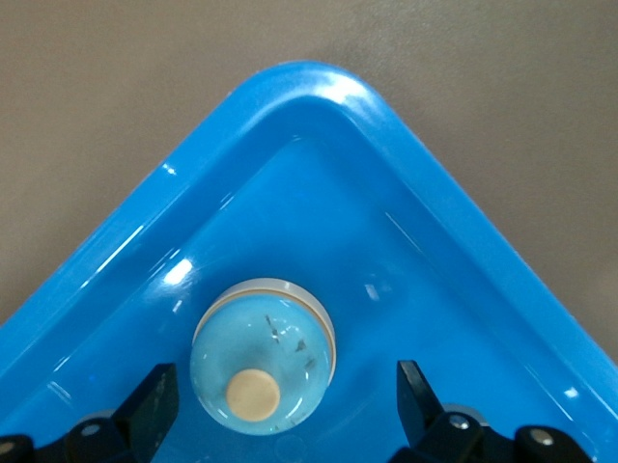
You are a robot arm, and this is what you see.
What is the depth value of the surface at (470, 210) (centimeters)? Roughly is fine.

~14 cm

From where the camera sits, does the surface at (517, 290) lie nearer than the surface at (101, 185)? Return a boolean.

True

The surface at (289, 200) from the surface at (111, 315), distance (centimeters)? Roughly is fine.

~10 cm

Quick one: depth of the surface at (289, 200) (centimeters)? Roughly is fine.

~17 cm

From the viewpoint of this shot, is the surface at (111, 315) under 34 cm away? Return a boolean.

True

